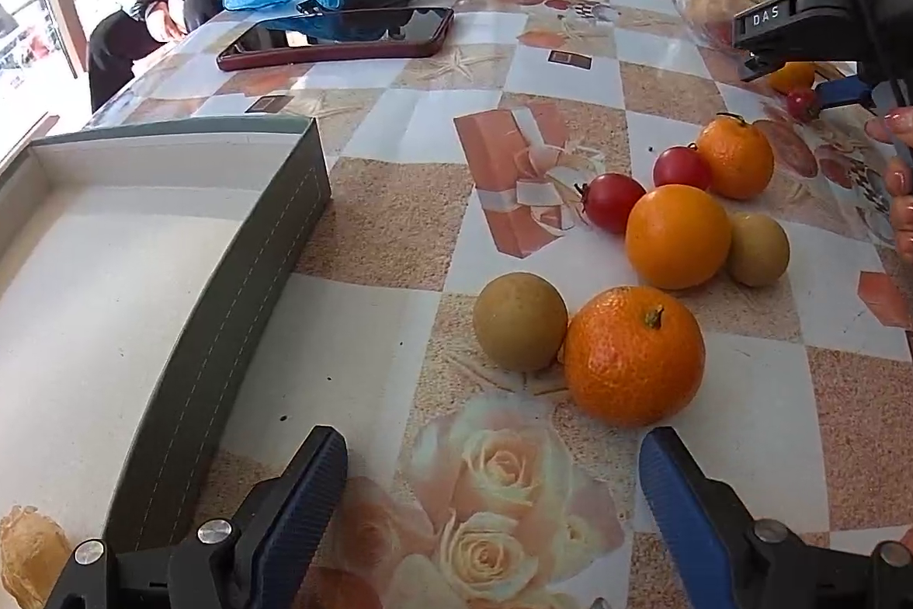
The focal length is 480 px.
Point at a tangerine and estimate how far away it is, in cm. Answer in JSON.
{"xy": [635, 350], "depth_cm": 10.7}
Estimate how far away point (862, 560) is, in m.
0.06
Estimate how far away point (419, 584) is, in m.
0.10
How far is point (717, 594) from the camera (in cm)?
6.4
